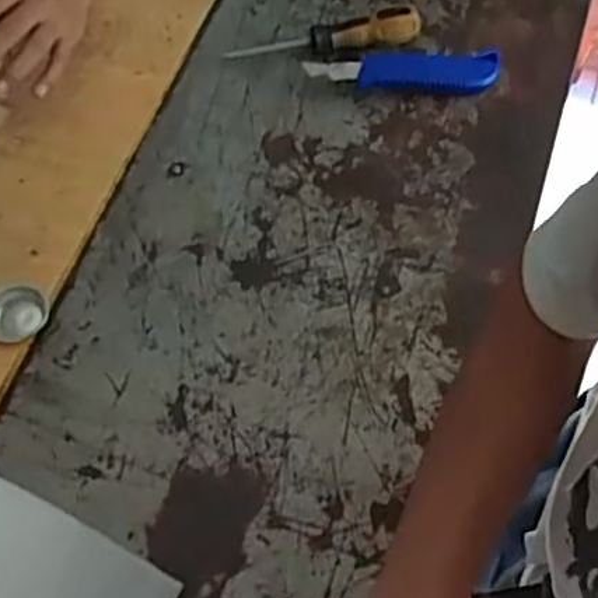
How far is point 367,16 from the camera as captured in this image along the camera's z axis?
31.84 inches

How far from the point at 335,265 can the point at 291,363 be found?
9.2cm

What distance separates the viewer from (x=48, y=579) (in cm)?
55.2

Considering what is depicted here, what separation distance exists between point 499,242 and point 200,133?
276mm

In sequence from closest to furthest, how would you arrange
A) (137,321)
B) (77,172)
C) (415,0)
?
(137,321) → (77,172) → (415,0)

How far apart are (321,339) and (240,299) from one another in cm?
7.3

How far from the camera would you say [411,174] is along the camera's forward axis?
0.725 metres

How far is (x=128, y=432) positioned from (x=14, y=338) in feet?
0.380

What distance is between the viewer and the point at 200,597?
1.861 feet

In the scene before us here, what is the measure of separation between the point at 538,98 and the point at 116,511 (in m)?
0.498

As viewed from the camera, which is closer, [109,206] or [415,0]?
[109,206]

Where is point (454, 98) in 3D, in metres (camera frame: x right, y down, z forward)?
(0.139, -0.178, 0.757)

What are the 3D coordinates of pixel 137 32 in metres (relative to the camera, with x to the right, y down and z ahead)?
(-0.148, -0.246, 0.803)

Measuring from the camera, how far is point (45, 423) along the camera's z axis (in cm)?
63.5

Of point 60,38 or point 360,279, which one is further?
point 60,38

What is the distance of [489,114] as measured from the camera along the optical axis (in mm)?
754

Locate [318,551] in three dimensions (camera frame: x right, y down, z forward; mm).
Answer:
(13, 172, 580)

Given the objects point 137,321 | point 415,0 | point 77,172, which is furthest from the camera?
point 415,0

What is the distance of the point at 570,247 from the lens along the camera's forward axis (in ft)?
1.329

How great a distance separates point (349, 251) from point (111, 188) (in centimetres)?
20.9

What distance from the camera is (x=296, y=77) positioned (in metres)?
0.773

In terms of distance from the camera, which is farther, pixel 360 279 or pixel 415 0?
pixel 415 0

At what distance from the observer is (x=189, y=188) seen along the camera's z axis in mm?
728
